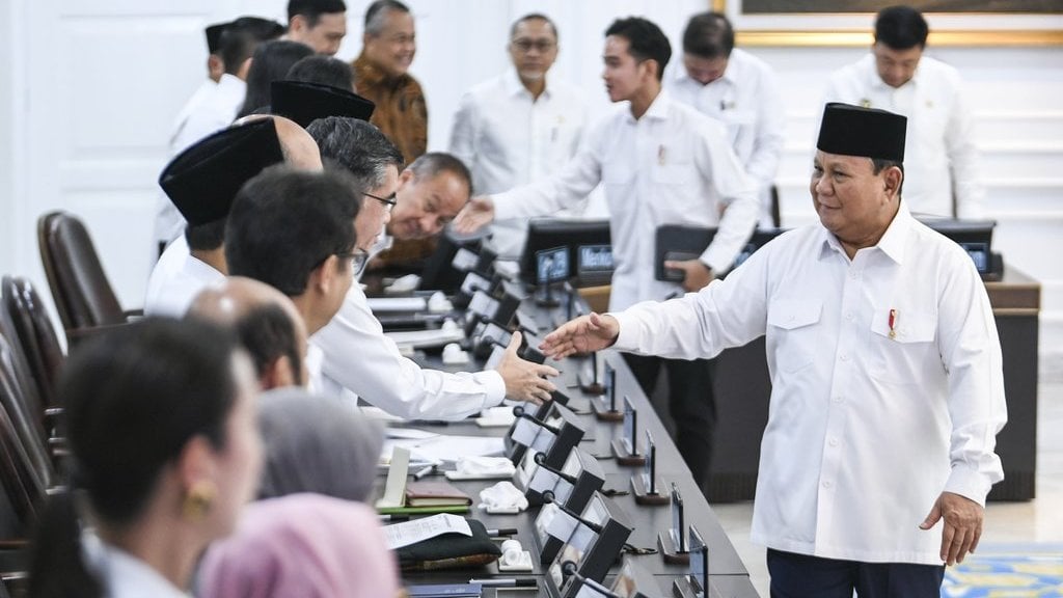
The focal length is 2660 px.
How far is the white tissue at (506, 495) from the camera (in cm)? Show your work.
Edge pixels: (479, 502), (528, 502)
True span across the view ≈ 9.5 cm
Apparent span = 528 - 479 = 49 px
Depth = focal length · true span / apparent span = 2660 · 9.5 / 49 = 515.7 cm
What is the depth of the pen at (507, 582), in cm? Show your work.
Edge pixels: (468, 582), (537, 582)
True span across the view ≈ 11.4 cm
Apparent span = 537 - 468 = 69 px
Depth = focal length · true span / apparent span = 2660 · 11.4 / 69 = 439.5 cm
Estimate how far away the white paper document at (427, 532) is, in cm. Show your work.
Edge pixels: (385, 538), (468, 523)
True span across the view ≈ 14.8 cm
Apparent span = √((468 - 385)² + (538 - 523)²) = 84 px
Depth = focal length · true span / apparent span = 2660 · 14.8 / 84 = 468.7 cm
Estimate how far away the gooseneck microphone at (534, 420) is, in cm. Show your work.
Edge pixels: (515, 420), (564, 421)
True span across the view ≈ 10.3 cm
Apparent span = √((564 - 515)² + (421 - 420)²) = 49 px
Depth = focal length · true span / apparent span = 2660 · 10.3 / 49 = 559.1 cm
